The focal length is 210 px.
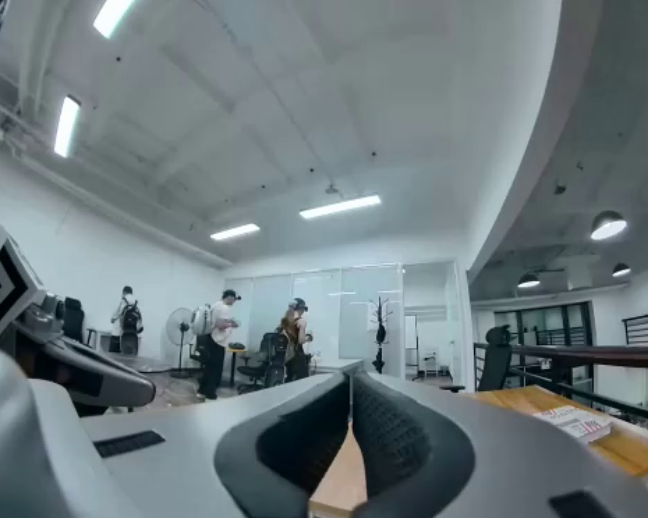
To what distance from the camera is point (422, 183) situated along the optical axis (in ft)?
12.37

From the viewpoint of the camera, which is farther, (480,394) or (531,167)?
(531,167)

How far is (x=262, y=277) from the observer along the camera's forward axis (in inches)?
211.79

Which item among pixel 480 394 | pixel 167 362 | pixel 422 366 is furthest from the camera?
pixel 422 366

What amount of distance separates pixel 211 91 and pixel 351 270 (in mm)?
4007

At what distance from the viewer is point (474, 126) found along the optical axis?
193.2 cm

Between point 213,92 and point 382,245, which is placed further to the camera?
point 382,245

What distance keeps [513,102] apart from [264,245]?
567.7 cm

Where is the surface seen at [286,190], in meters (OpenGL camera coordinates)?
(-0.824, 1.485, -4.501)

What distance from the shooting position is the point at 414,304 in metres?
6.02

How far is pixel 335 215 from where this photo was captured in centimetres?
491.4

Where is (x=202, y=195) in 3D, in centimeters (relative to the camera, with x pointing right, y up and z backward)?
(-299.2, 156.0, -487.1)

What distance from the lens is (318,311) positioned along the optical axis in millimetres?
4353

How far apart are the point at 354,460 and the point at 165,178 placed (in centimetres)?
598.2

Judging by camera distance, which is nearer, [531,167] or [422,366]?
[531,167]

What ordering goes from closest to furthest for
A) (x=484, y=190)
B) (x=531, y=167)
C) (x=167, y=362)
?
(x=531, y=167), (x=484, y=190), (x=167, y=362)

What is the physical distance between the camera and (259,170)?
407.0 centimetres

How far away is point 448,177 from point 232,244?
601.8 cm

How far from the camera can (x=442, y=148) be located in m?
3.02

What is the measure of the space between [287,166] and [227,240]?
11.398ft

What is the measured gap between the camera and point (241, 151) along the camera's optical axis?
365.7 centimetres

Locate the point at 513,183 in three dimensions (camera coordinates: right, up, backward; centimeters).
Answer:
(149.8, 64.2, -127.3)

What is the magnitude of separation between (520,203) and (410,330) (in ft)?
18.39
